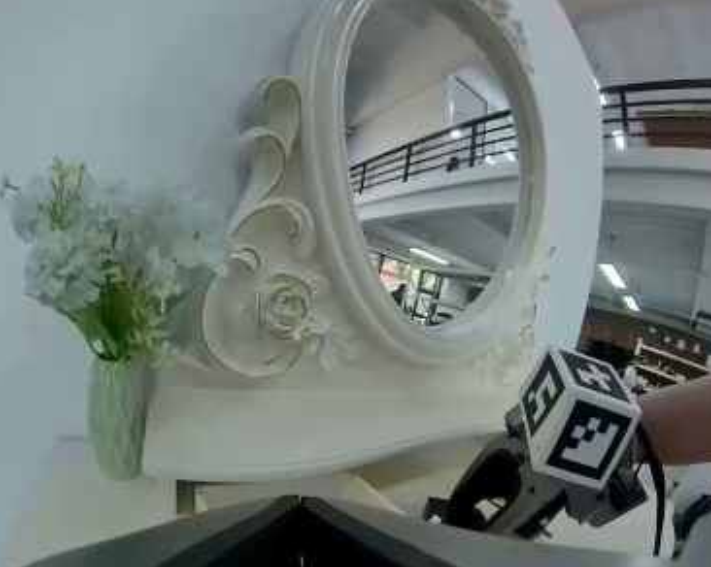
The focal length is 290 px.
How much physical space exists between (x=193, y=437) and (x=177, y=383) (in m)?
0.09

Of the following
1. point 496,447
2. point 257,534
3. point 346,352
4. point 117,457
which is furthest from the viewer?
point 346,352

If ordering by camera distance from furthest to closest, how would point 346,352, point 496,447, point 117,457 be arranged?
point 346,352 → point 496,447 → point 117,457

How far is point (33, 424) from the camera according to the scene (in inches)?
7.09

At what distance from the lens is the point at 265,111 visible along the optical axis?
0.908 ft

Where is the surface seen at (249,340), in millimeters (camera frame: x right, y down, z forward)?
(-107, 56, 281)

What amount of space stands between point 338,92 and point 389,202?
4082mm

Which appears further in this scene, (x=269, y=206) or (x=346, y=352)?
(x=346, y=352)

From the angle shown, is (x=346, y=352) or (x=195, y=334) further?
(x=346, y=352)

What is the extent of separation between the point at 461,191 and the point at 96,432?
12.626 feet

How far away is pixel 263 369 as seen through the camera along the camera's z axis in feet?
0.94

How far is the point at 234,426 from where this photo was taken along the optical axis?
0.20 m

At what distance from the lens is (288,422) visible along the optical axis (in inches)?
9.36

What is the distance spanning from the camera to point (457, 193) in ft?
11.67

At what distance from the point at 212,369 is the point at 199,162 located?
0.22 metres

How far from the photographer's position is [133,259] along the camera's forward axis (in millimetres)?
139

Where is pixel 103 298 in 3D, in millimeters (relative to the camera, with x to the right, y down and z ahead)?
(-154, 1, 143)

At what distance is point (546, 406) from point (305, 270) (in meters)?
0.25

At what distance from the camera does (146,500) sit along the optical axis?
0.17 metres

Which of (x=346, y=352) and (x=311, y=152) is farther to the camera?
(x=346, y=352)

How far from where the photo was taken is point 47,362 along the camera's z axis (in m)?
0.20

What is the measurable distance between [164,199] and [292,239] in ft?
0.49

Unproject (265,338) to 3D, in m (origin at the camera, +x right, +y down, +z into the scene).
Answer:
(-0.091, 0.055, 0.285)
